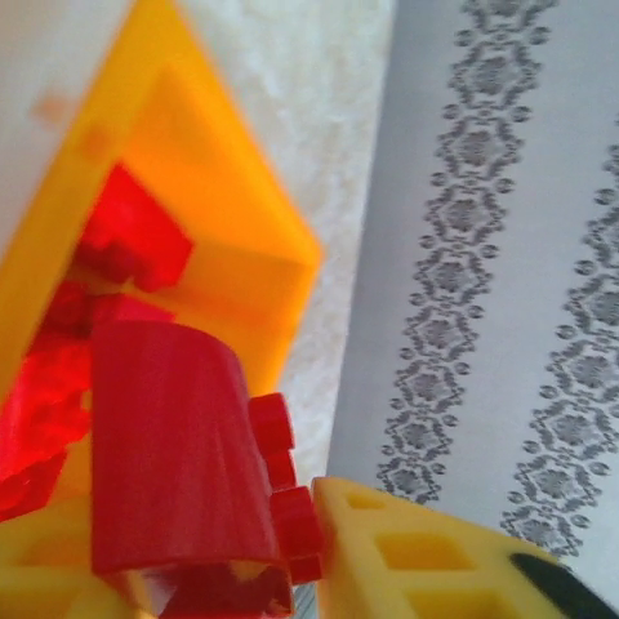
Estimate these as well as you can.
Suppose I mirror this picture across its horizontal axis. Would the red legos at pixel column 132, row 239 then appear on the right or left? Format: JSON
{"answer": "left"}
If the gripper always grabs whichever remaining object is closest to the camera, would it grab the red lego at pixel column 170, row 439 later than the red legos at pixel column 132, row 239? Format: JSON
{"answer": "no"}
